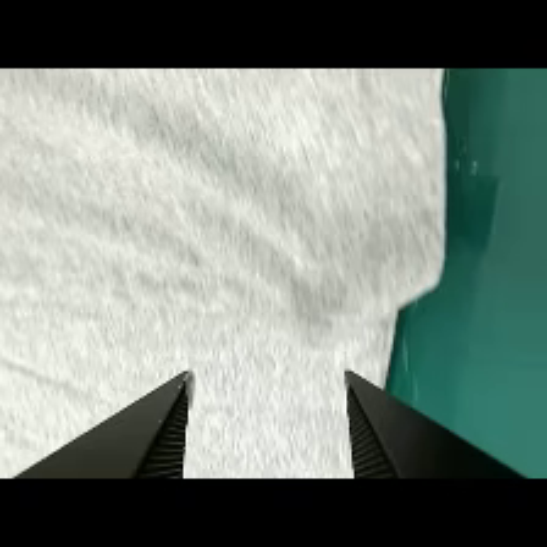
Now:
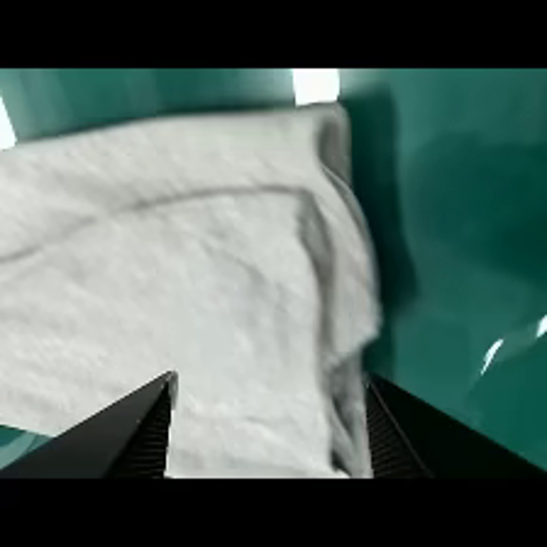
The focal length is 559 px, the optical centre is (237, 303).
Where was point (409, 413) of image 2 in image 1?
on the gripper
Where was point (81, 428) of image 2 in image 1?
on the gripper
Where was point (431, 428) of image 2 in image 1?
on the gripper
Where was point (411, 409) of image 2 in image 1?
on the gripper
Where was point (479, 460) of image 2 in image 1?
on the gripper
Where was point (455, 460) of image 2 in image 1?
on the gripper
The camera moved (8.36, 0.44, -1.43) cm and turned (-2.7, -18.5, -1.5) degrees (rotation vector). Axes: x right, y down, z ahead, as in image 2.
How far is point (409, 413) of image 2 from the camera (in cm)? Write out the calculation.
Same point in image 1: it moves with the camera, so can't triangulate
Estimated depth ≈ 13.2 cm
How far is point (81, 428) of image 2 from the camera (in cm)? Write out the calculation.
Same point in image 1: it moves with the camera, so can't triangulate
Estimated depth ≈ 12.7 cm
